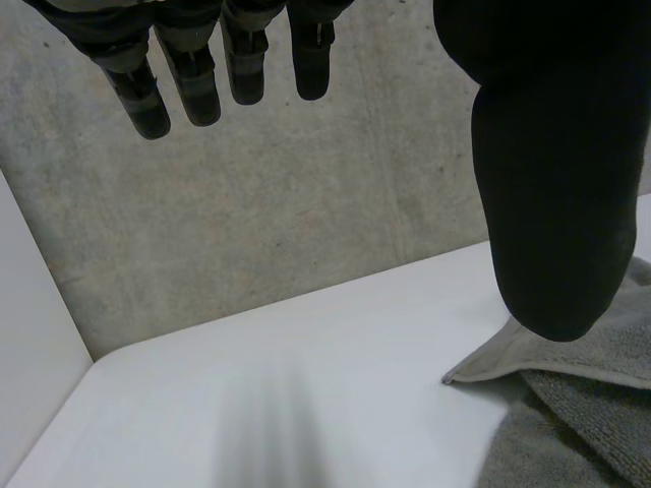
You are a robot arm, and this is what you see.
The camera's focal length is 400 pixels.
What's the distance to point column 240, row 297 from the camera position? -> Somewhere near 70.0 centimetres.
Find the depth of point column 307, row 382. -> Close to 49.1 centimetres.
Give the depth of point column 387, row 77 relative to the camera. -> Approximately 64.5 centimetres.
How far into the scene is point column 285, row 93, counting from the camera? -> I'd estimate 62.5 centimetres.
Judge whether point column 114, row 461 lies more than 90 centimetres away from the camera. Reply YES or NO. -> NO
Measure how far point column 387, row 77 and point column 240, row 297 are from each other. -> Just about 44.3 centimetres.
